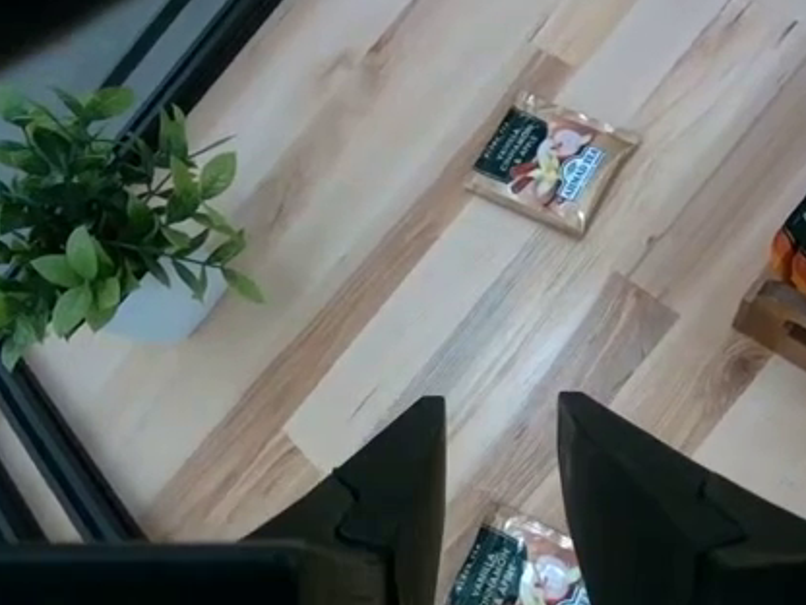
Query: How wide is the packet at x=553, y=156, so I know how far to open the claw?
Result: 7 cm.
